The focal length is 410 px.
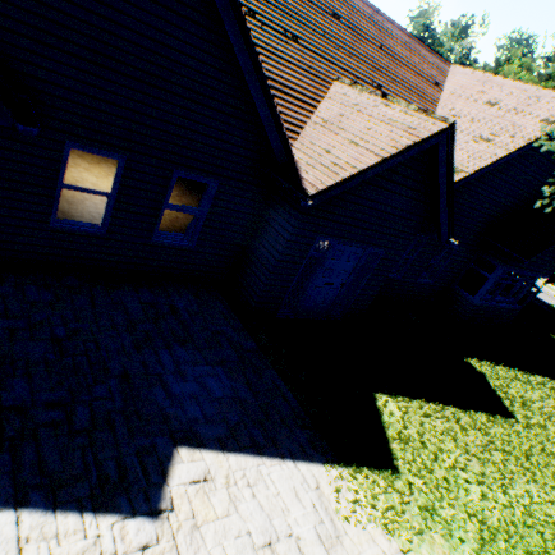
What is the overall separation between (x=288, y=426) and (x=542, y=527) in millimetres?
5011

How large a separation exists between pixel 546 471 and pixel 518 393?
354 centimetres

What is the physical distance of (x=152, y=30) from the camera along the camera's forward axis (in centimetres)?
647

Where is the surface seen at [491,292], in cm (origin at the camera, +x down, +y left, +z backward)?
(73, -941, -1942)

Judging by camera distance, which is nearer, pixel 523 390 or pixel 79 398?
pixel 79 398

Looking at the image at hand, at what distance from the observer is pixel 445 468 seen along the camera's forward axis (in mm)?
7937

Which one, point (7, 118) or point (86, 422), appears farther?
point (86, 422)

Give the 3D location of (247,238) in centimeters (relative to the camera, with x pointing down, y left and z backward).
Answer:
(-92, 77, -989)

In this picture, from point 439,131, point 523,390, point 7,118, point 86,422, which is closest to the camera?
point 7,118

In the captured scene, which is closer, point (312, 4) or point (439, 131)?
point (439, 131)

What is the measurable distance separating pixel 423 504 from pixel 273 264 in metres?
5.33

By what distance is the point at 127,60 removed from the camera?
21.3 ft

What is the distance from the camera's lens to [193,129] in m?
7.71

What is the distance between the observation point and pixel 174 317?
323 inches

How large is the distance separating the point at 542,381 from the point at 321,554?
40.4 ft

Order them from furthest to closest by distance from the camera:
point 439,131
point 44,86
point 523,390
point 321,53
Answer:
point 523,390 → point 321,53 → point 439,131 → point 44,86

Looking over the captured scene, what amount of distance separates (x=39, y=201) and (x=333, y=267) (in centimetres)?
667

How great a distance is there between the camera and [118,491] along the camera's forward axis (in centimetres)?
459

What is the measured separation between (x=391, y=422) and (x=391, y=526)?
247 centimetres

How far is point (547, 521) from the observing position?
7.94 metres

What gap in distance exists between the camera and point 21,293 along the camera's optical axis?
6.72m

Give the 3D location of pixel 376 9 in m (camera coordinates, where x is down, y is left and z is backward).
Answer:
(-8.56, -3.07, -14.09)

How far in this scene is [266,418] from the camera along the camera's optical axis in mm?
6880
